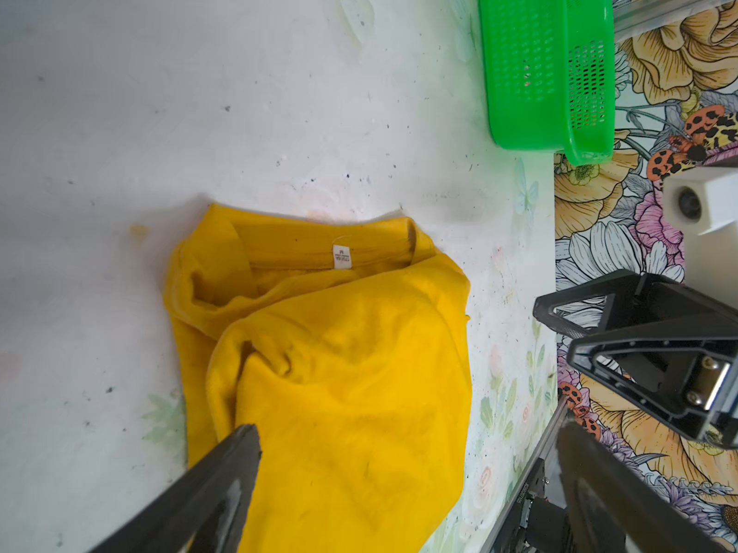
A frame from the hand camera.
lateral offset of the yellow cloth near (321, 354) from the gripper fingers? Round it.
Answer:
About 4 cm to the left.
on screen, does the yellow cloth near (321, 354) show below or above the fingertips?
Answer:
In the photo, the yellow cloth near (321, 354) is above the fingertips.
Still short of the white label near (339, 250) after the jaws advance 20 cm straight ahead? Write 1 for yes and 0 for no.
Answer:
0
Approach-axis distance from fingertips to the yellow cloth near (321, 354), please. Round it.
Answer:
I'd say 4 cm.
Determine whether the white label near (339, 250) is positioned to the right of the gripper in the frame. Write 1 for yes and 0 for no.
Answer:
0
